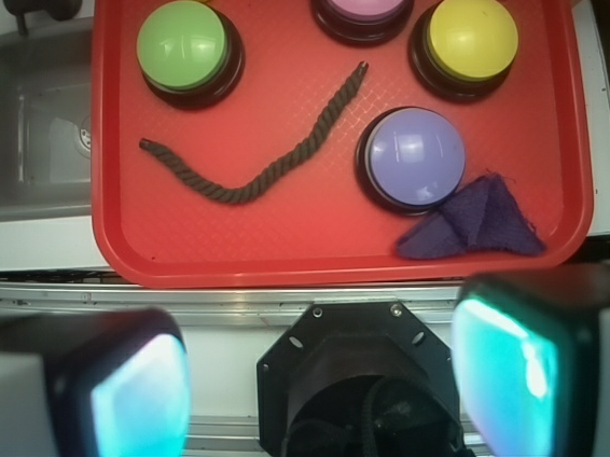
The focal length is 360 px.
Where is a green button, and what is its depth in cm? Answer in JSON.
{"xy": [182, 37], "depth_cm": 26.5}
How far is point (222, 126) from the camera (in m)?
0.30
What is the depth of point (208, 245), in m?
0.29
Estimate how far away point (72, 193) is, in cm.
29.5
